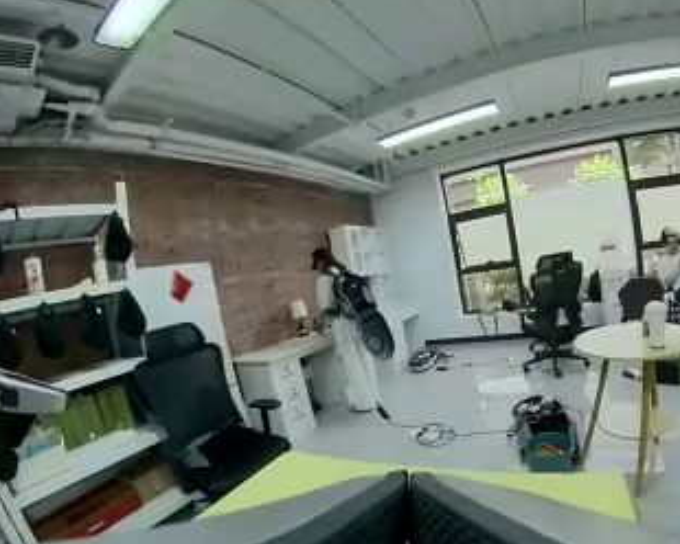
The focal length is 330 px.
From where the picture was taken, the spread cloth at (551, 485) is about 2 feet away.
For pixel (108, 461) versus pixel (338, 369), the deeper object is pixel (338, 369).
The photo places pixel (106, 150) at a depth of 10 feet.
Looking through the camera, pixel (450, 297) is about 22 feet away.
